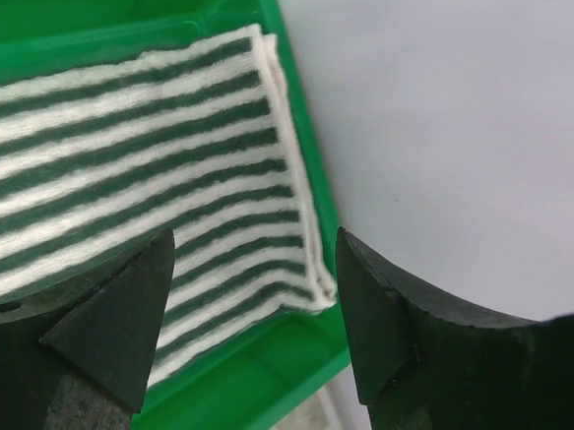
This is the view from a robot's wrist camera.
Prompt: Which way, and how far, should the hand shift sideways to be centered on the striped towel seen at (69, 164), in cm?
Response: Left by 9.1 centimetres.

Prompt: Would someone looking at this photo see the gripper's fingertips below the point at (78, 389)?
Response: No.

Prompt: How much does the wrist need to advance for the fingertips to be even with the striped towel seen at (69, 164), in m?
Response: 0.048 metres.

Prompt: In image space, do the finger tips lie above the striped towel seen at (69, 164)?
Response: No.

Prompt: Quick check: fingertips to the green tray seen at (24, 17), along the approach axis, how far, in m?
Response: 0.081 metres.

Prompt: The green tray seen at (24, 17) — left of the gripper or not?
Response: Yes.

